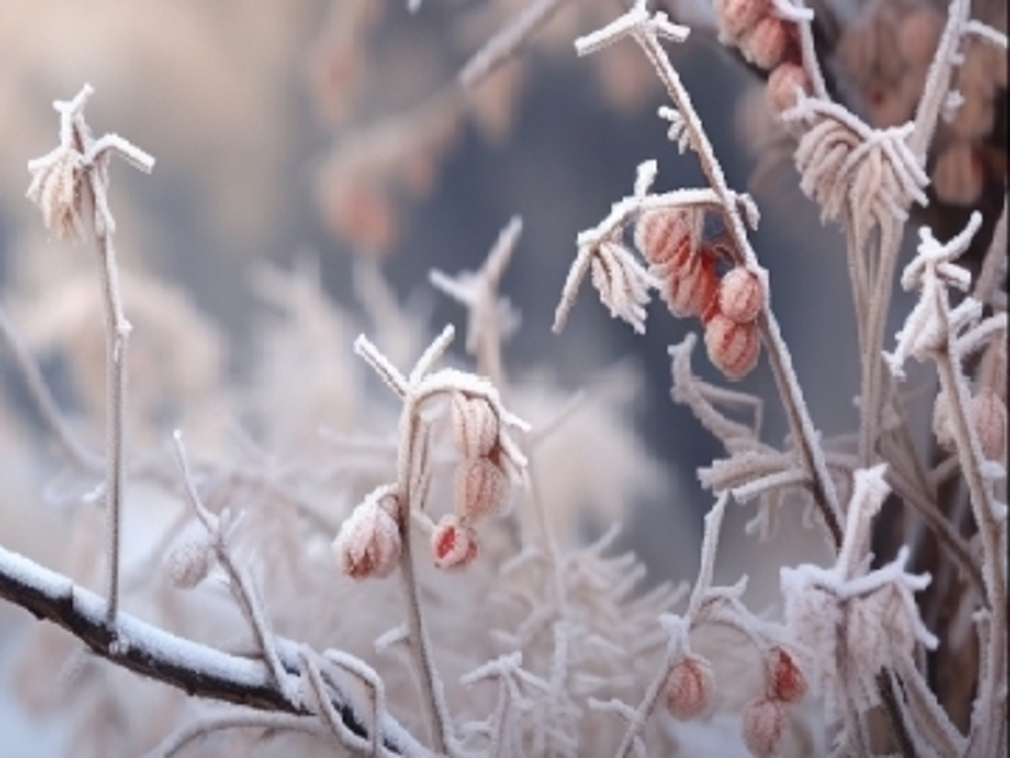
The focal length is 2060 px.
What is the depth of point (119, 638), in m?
0.321
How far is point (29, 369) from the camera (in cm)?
38.1
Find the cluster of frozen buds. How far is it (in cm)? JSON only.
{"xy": [472, 481], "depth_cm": 30.4}
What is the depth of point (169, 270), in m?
0.388
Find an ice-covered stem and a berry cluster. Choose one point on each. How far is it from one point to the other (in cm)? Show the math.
Ice-covered stem: pixel (63, 214), depth: about 30.7 cm
Berry cluster: pixel (705, 284), depth: about 31.2 cm
Offset in the image plane: about 9.7 cm
Depth offset = 31.2 - 30.7 = 0.5 cm
Total distance = sqrt(offset in the image plane^2 + depth offset^2) = sqrt(9.7^2 + 0.5^2) = 9.7 cm
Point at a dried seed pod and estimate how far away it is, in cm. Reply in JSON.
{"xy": [368, 540], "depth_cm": 30.8}
